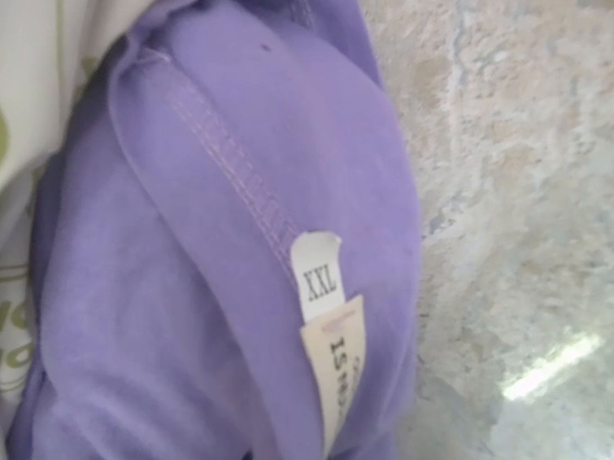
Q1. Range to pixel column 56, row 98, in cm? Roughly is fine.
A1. 7 centimetres

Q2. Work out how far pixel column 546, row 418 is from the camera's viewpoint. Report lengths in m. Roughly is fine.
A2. 0.10 metres

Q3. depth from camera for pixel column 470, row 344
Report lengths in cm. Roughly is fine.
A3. 11 centimetres

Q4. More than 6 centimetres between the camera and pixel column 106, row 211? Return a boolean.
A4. true

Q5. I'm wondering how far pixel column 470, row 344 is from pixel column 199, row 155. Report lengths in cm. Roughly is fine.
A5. 9 centimetres

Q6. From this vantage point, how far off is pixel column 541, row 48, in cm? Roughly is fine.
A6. 11 centimetres

